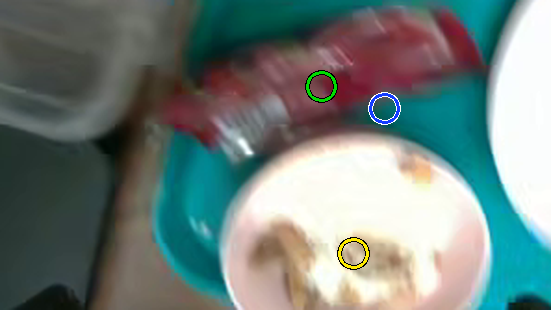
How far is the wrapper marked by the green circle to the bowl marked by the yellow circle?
8.8 cm
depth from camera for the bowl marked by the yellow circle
29.9 cm
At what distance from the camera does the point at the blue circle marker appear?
29.2 cm
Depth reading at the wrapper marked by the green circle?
26.1 cm
